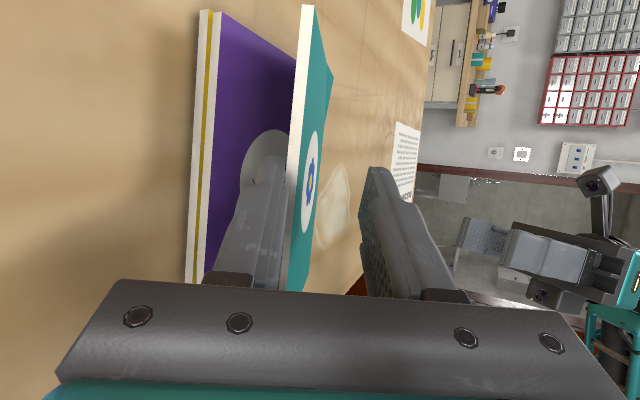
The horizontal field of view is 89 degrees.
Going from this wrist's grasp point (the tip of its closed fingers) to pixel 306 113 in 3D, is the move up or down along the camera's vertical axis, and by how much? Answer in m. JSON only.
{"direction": "up", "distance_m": 0.032}

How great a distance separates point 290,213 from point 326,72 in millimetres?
111

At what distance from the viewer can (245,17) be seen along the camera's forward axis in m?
0.174

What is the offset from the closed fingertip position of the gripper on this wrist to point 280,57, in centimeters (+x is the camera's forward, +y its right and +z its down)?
(3.3, -2.5, -7.6)

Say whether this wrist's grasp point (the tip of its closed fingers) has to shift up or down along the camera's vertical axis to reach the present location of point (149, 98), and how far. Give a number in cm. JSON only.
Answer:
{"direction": "up", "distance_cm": 3.5}

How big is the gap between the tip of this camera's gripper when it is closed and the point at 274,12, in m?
0.118

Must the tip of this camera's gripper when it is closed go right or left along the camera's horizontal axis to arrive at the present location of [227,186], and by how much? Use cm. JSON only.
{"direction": "left", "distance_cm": 4.8}

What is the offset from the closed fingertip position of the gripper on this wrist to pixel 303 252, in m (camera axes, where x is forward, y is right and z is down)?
(0.043, -0.012, 0.038)

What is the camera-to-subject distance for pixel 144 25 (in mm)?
126

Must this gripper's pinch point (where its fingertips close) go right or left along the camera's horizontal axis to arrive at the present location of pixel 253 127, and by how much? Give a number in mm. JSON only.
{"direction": "left", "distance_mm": 37}

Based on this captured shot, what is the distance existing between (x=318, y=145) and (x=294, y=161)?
0.254 feet

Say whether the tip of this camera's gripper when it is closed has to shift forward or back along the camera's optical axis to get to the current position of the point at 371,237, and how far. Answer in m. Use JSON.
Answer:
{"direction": "back", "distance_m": 0.026}

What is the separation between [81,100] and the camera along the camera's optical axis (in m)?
0.110

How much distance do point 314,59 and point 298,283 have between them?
0.121m

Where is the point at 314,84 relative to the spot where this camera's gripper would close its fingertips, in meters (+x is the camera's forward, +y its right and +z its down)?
(0.004, -0.005, -0.050)

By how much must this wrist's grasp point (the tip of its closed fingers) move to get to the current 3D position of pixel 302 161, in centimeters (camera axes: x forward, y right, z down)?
(-0.6, -1.0, -1.2)

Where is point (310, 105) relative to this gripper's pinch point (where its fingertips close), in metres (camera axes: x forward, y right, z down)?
(-0.001, -0.006, -0.038)

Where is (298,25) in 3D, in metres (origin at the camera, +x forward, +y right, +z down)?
(0.219, -0.015, -0.118)

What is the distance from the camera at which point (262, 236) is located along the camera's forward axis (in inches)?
3.78

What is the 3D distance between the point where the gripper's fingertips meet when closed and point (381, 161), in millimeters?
308
